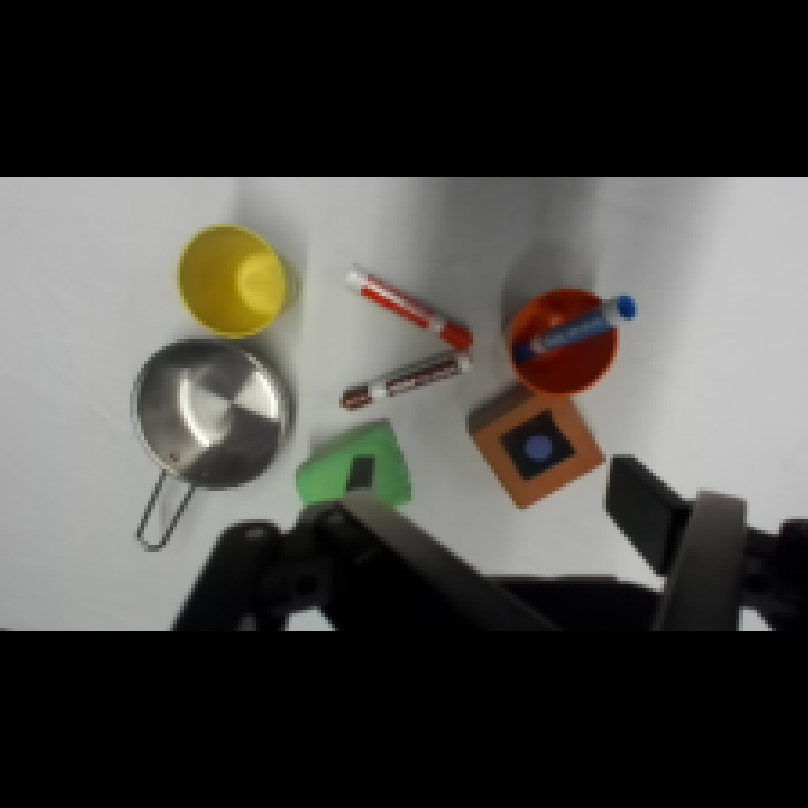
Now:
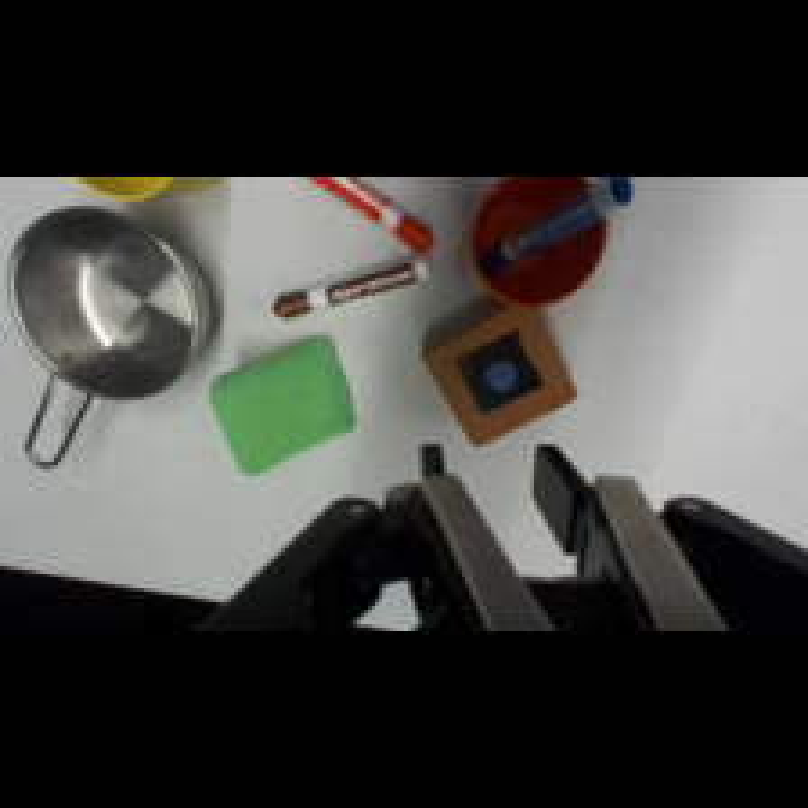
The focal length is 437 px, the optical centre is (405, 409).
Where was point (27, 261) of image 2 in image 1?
[147, 383]
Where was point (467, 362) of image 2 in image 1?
[508, 438]
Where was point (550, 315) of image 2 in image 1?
[576, 398]
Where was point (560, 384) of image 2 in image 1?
[590, 451]
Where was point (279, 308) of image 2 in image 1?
[345, 401]
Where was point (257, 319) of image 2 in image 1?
[327, 411]
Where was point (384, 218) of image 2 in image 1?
[430, 325]
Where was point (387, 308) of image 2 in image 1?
[435, 396]
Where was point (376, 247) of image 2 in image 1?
[424, 347]
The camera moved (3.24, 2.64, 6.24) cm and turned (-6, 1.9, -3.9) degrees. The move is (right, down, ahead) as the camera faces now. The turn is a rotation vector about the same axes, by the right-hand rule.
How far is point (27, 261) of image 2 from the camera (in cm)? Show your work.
Same point in image 1: (147, 383)
Lens distortion: small
Corrected for the turn = (147, 383) rotated by (6, -1.9, 3.9) degrees = (127, 317)
Disparity in x = 127 − 27 = 100 px
Pixels from centre = 127 − 405 = -278 px
Depth = (focal length × move right − pixels from centre × move ahead) ÷ disparity = (437 × 3.24 − (-278) × 6.24) ÷ 100 = (1415.88 − (-1734.72)) ÷ 100 = 3150.6 ÷ 100 = 31.5 cm
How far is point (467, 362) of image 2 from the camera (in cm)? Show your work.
Same point in image 1: (508, 438)
Lens distortion: small
Corrected for the turn = (508, 438) rotated by (6, -1.9, 3.9) degrees = (492, 399)
Disparity in y = 399 − 362 = 37 px
Pixels from centre = 399 − 409 = -10 px
Depth = (focal length × move down − pixels from centre × move ahead) ÷ disparity = (437 × 2.64 − (-10) × 6.24) ÷ 37 = (1153.68 − (-62.4)) ÷ 37 = 1216.08 ÷ 37 = 32.9 cm
